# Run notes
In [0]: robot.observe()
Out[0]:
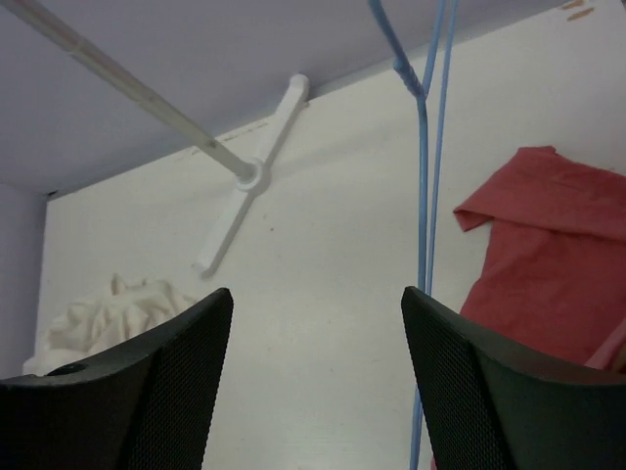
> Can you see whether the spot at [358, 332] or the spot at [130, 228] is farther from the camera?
the spot at [130, 228]
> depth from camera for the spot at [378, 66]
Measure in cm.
around 61.7cm
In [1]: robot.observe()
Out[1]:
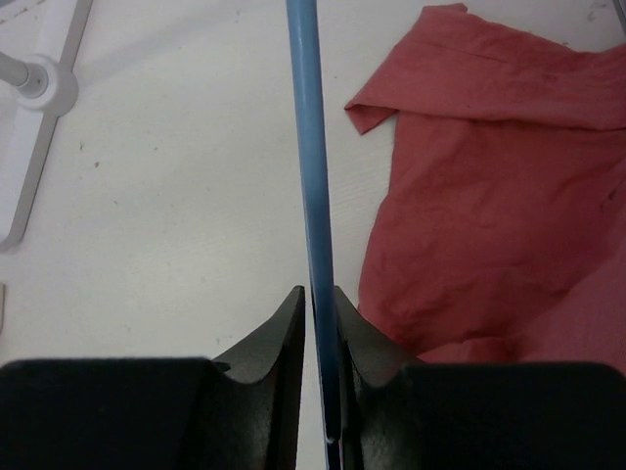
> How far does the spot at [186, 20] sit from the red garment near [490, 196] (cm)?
around 35.7cm
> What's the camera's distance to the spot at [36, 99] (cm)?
around 39.5cm
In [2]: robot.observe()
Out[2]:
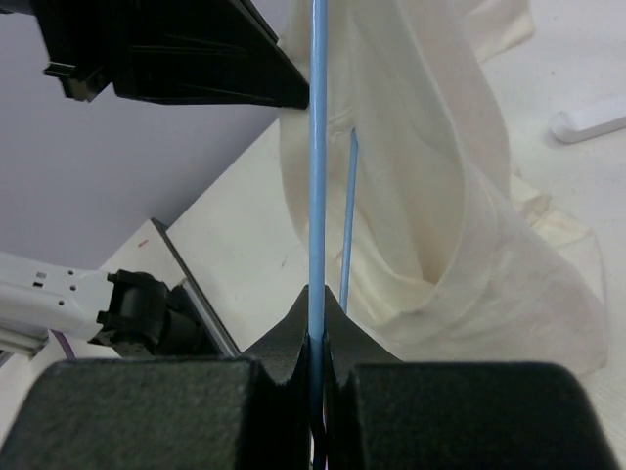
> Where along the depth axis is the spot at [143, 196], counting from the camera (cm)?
around 69.1cm
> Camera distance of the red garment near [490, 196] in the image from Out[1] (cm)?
around 34.6cm
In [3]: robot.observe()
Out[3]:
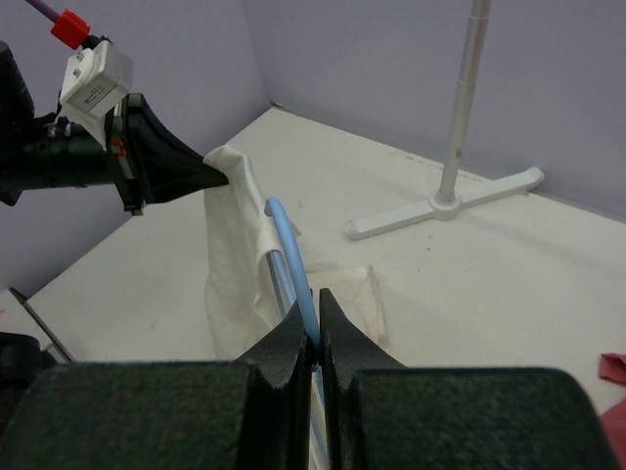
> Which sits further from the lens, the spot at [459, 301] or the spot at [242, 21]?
the spot at [242, 21]
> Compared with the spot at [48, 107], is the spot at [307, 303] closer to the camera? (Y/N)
Y
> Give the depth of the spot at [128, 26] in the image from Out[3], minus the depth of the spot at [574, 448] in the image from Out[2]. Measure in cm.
68.2cm
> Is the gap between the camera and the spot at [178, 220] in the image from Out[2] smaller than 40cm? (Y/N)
N
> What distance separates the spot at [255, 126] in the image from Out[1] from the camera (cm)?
around 39.3cm
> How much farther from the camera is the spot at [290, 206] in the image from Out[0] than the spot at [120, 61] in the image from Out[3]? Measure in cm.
32.8cm
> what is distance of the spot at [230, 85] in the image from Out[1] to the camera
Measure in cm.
around 39.6cm
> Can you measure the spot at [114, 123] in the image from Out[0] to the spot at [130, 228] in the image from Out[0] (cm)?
around 19.5cm
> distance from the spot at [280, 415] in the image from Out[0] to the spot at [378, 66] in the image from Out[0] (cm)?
around 55.4cm
